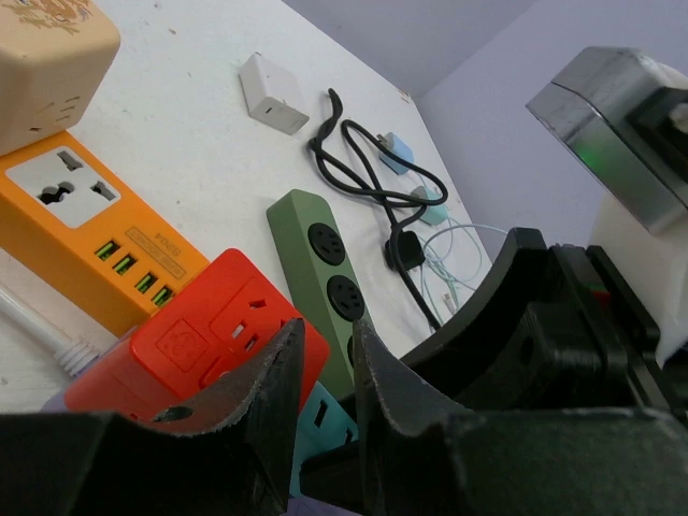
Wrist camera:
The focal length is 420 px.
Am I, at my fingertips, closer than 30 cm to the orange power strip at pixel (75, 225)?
Yes
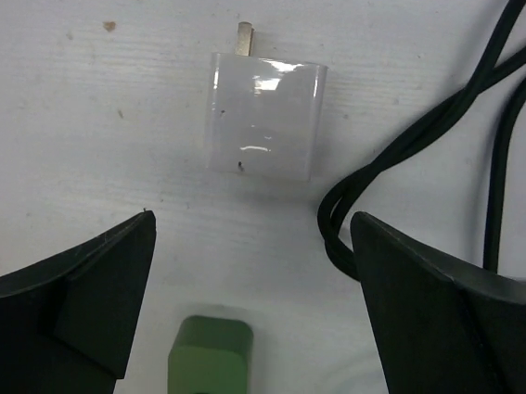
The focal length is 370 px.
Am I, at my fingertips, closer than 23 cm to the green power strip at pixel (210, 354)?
Yes
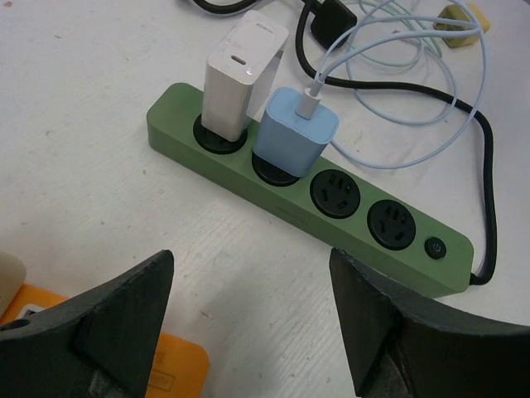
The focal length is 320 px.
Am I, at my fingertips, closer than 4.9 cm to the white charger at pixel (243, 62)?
No
